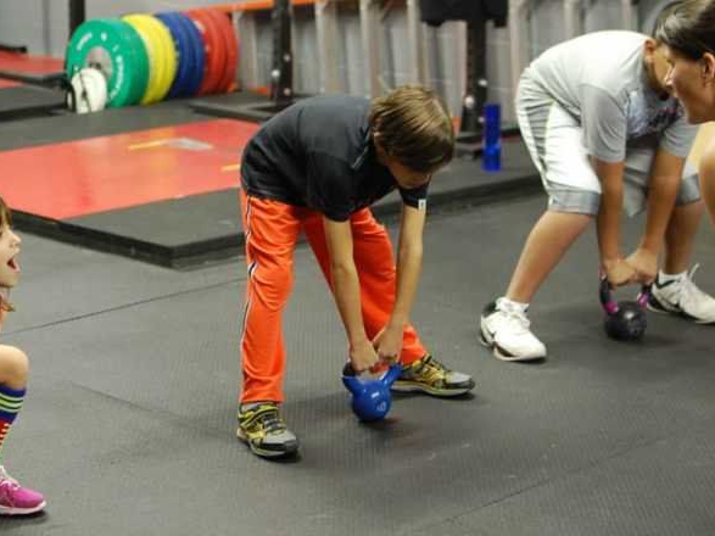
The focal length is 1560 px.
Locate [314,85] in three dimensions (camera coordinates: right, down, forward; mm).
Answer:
(-222, -948, 8130)

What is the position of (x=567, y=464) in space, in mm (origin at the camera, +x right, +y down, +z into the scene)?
(449, 422, 3366)

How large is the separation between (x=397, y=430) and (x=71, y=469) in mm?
760

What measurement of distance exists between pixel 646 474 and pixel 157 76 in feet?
16.3

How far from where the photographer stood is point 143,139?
6.94 metres

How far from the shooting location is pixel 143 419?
362cm

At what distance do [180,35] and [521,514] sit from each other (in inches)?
207

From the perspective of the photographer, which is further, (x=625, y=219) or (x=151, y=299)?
(x=625, y=219)

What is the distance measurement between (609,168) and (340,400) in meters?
0.95

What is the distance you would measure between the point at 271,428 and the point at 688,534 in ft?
3.06

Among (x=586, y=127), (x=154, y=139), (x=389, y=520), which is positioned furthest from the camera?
(x=154, y=139)

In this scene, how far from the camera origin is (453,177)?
6117mm

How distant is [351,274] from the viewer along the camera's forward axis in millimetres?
3331

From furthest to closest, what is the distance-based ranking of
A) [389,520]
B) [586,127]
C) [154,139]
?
[154,139]
[586,127]
[389,520]

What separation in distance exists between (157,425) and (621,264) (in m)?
1.35

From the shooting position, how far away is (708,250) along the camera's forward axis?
17.2 feet

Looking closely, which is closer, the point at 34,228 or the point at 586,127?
the point at 586,127

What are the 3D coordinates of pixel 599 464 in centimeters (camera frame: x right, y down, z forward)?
(52, 42, 336)

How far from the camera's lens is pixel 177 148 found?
22.2ft

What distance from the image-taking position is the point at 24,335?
430cm

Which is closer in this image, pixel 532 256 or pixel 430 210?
pixel 532 256

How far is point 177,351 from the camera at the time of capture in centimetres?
416

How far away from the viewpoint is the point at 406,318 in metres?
3.46
